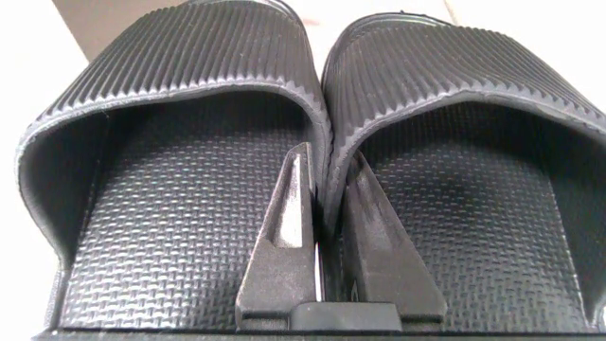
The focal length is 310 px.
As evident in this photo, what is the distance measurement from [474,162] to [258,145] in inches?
6.02

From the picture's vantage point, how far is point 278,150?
0.218 metres

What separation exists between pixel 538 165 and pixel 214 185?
22.1 centimetres

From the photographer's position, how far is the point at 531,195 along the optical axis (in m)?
0.206

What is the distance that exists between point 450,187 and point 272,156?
12.3cm

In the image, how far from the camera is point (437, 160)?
21.6cm

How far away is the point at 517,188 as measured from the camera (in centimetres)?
20.8

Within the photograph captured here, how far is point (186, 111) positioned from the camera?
0.750 feet

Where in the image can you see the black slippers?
(170, 218)

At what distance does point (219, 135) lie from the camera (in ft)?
0.726

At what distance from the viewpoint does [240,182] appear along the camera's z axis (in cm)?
20.2

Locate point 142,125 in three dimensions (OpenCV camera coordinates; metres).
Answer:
(-0.112, -0.032, 0.218)

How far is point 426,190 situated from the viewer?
0.207 metres

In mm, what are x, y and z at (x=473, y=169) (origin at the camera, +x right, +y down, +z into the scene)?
(120, -1, 214)

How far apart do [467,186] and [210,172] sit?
0.569 ft
